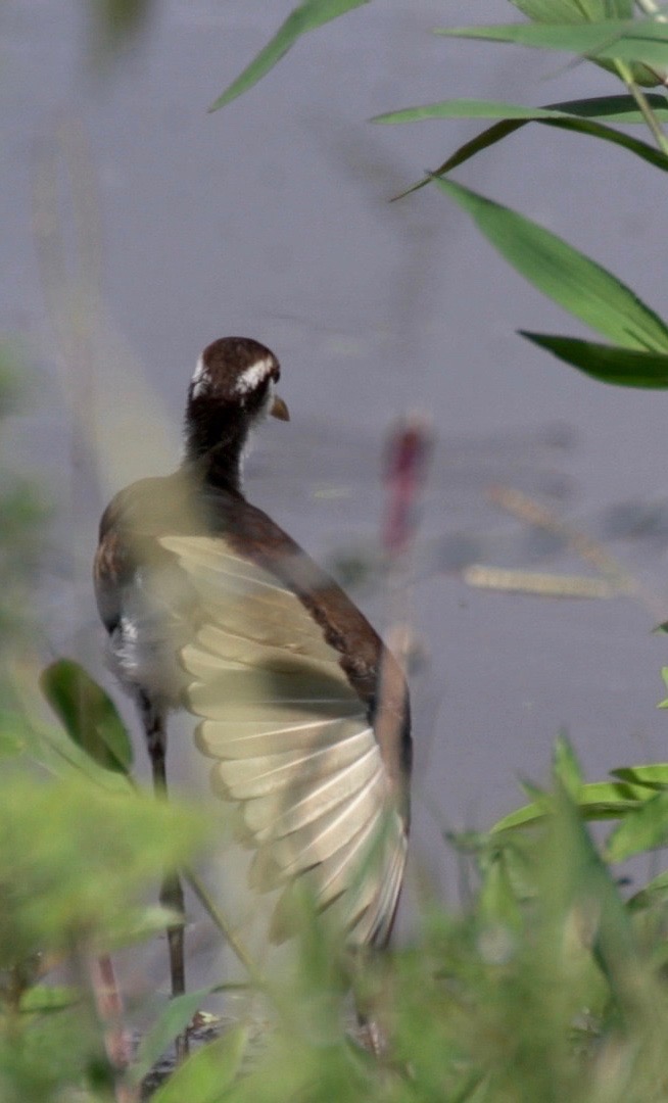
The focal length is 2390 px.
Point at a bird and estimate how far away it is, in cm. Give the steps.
Pixel: (256, 669)
Endpoints: (204, 350), (353, 947)
Span in pixels = √((353 − 204)² + (947 − 350)²) = 615 px
Real span ≈ 17.0 cm
Distance = focal length × real span ÷ span in pixels = 2390 × 17.0 ÷ 615 = 66.1 cm
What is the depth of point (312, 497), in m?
0.521
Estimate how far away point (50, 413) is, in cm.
53.0
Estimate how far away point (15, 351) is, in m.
0.538
